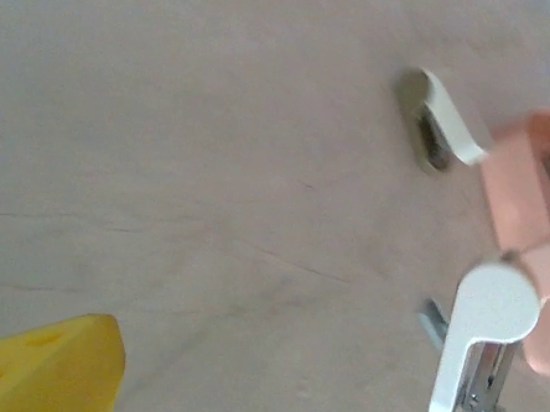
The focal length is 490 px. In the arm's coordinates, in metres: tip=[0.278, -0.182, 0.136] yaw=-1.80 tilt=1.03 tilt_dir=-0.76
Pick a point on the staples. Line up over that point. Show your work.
Staples: at (431, 323)
Spot straight below the gripper: (131, 346)
Gap right in the picture ≈ 0.165 m
Gap up in the picture ≈ 0.012 m
Picture right, in the arm's axes = (cos(yaw), sin(yaw)) = (cos(-1.80), sin(-1.80)) = (-0.227, -0.974)
Picture up, in the arm's axes = (-sin(yaw), cos(yaw)) = (0.974, -0.227)
Move = gap right × picture right + gap up × picture up = 0.165 × (-0.227, -0.974) + 0.012 × (0.974, -0.227) = (-0.026, -0.163) m
New position = tip + move = (0.278, -0.182) + (-0.026, -0.163) = (0.252, -0.345) m
Length of the move = √((-0.026)² + (-0.163)²) = 0.165 m
Lined up to begin with (within 0.02 m)? 0.165 ≥ 0.02, so no
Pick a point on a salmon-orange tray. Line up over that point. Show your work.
Salmon-orange tray: at (509, 198)
Spot straight below the gripper: (131, 346)
Gap right in the picture ≈ 0.224 m
Gap up in the picture ≈ 0.091 m
Picture right, in the arm's axes = (cos(yaw), sin(yaw)) = (cos(-1.80), sin(-1.80)) = (-0.227, -0.974)
Picture up, in the arm's axes = (-sin(yaw), cos(yaw)) = (0.974, -0.227)
Move = gap right × picture right + gap up × picture up = 0.224 × (-0.227, -0.974) + 0.091 × (0.974, -0.227) = (0.038, -0.239) m
New position = tip + move = (0.278, -0.182) + (0.038, -0.239) = (0.316, -0.421) m
Length of the move = √(0.038² + (-0.239)²) = 0.242 m
Lined up to begin with (within 0.02 m)? 0.242 ≥ 0.02, so no
